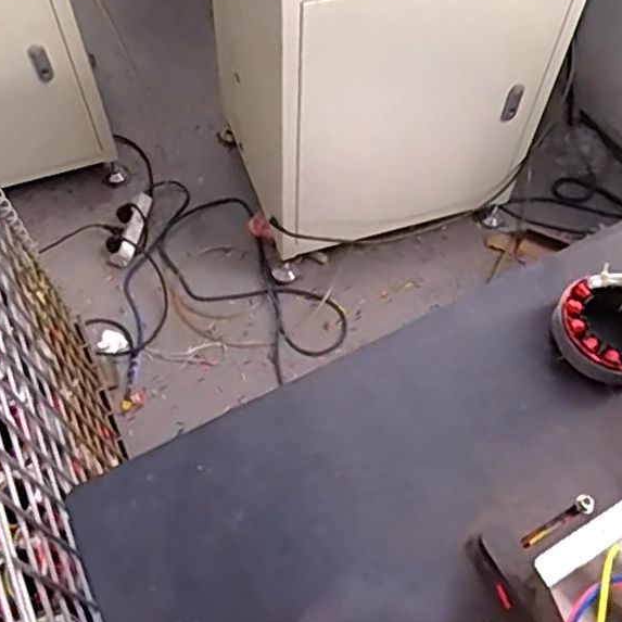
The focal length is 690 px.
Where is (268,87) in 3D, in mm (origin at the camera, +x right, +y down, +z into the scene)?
(-87, -461, 1388)

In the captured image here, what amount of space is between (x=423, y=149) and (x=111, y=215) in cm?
72.6

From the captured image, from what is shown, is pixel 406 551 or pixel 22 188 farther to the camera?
pixel 22 188

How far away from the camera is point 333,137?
1.21 m

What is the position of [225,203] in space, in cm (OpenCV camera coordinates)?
(-20.2, -25.5, 162.1)

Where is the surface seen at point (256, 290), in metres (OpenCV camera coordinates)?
(-0.118, -0.047, 1.515)

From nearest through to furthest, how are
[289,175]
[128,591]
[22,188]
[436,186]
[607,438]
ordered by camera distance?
[128,591], [607,438], [289,175], [436,186], [22,188]

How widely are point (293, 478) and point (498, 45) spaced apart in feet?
2.98

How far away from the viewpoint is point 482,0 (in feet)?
3.44

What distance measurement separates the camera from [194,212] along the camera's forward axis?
5.256 feet

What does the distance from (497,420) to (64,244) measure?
1237mm

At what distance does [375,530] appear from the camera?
0.49 m

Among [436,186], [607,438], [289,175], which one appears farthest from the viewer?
[436,186]

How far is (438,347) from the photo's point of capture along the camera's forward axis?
21.79 inches

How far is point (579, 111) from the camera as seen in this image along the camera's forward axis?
1.75m

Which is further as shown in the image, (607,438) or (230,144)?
(230,144)

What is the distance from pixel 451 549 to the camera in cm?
48.4

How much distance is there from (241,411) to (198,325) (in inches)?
38.44

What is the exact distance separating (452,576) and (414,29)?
34.12 inches

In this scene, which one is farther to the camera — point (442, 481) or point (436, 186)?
point (436, 186)

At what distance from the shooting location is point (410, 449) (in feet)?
1.70

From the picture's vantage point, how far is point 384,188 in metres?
1.35

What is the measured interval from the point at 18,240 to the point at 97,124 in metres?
0.47
